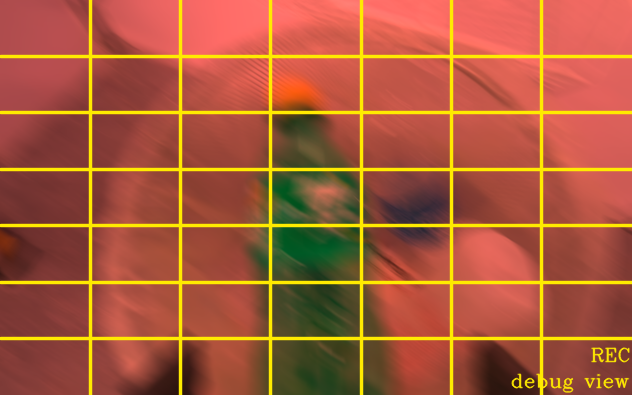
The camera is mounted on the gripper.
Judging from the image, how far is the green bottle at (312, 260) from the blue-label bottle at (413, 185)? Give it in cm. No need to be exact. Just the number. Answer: 15
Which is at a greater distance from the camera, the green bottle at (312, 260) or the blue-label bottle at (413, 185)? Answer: blue-label bottle
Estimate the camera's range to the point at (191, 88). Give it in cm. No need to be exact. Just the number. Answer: 21
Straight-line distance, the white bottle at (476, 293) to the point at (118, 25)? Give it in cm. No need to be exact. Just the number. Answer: 76
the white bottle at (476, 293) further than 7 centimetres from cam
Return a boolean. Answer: True
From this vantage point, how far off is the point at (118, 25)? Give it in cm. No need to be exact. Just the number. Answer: 62
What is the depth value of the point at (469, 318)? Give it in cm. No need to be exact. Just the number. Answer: 16
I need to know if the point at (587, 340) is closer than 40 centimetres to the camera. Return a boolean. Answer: True
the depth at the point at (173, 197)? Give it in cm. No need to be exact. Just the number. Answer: 20
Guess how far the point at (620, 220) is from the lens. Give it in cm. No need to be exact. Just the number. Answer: 47
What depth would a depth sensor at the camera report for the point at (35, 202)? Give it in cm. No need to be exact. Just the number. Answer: 50
